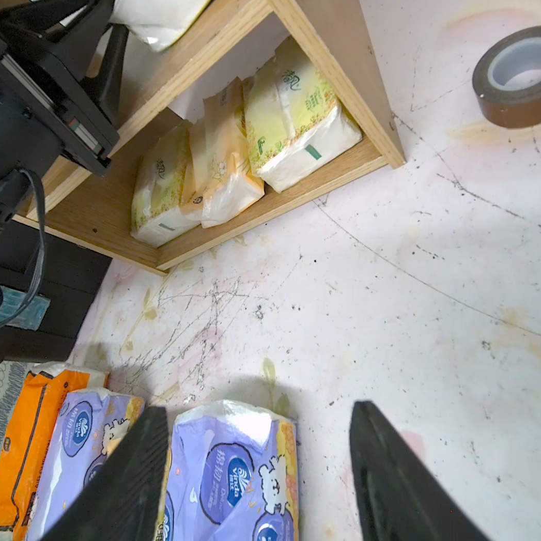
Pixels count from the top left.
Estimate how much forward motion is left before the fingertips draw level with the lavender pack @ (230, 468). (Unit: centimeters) around 8.1 centimeters
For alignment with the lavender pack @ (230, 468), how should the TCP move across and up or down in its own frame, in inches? left 0.7 inches, down 6.3 inches
